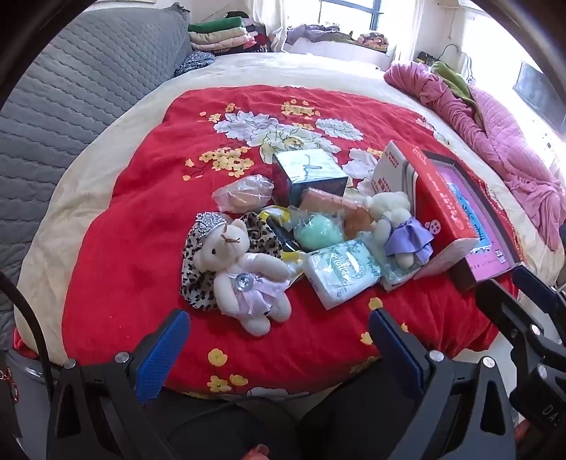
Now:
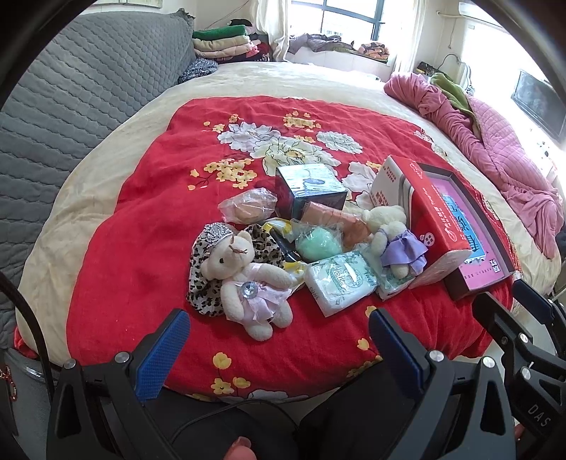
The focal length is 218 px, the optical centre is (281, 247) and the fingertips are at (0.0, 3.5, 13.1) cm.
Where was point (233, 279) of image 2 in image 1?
[227, 271]
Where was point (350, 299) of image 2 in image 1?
[352, 291]
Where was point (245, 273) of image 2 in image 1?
[239, 264]
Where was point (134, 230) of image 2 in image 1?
[128, 225]
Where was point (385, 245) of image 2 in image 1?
[389, 232]
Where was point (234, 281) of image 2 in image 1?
[227, 273]
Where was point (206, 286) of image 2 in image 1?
[200, 278]
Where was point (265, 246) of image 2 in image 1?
[261, 235]
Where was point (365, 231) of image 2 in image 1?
[367, 218]
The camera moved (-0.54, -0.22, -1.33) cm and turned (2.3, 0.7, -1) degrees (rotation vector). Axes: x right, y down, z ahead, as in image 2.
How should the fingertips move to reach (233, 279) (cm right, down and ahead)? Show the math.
In image 1: (227, 271)
Lens distortion: small
Corrected for the turn = (227, 271) rotated by (-2.3, -0.7, 1) degrees = (223, 279)
Parallax in x = 223 - 233 = -10 px
Pixels from centre = 223 - 281 = -58 px
Depth = (focal length * move right - pixels from centre * move ahead) / parallax = (218 * (-0.54) - (-58) * (-1.33)) / (-10) = (-117.72 - 77.14) / (-10) = -194.86 / (-10) = 19.5 cm
Right of the camera: about -4.4 cm
Down from the camera: about 3.0 cm
From the fingertips = (right, down, depth) - fingertips = (-4.4, 3.0, 19.5) - (0.0, 3.5, 13.1) = (-4.4, -0.5, 6.4) cm
Between the fingers? no
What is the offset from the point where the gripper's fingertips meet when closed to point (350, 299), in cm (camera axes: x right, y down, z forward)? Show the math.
In image 1: (352, 291)
Lens distortion: small
Corrected for the turn = (352, 291) rotated by (-2.3, -0.7, 1) degrees = (349, 301)
Parallax in y = 301 - 299 = 2 px, too small to triangulate
Depth: about 20.7 cm
Right of the camera: about 7.0 cm
Down from the camera: about 5.3 cm
From the fingertips = (right, down, depth) - fingertips = (7.0, 5.3, 20.7) - (0.0, 3.5, 13.1) = (7.0, 1.8, 7.6) cm
Between the fingers? no
